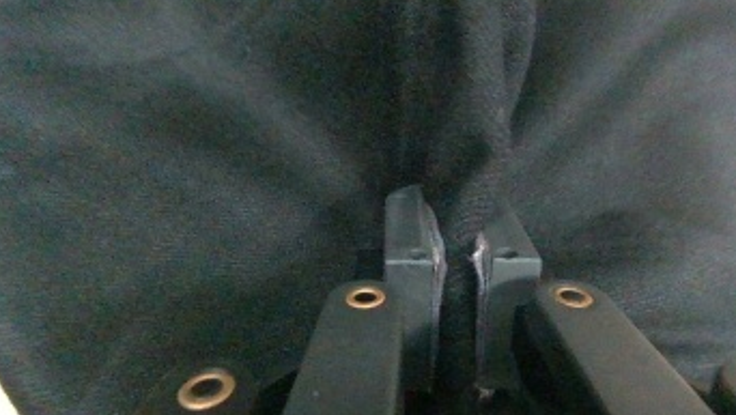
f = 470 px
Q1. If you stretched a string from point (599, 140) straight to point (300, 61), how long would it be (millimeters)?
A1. 83 millimeters

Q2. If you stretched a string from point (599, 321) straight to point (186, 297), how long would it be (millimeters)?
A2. 90 millimeters

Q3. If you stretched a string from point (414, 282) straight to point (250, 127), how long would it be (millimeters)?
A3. 69 millimeters

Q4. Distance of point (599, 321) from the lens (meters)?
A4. 0.066 meters

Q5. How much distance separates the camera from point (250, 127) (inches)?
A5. 5.0 inches

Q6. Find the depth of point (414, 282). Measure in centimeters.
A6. 7.9 centimeters

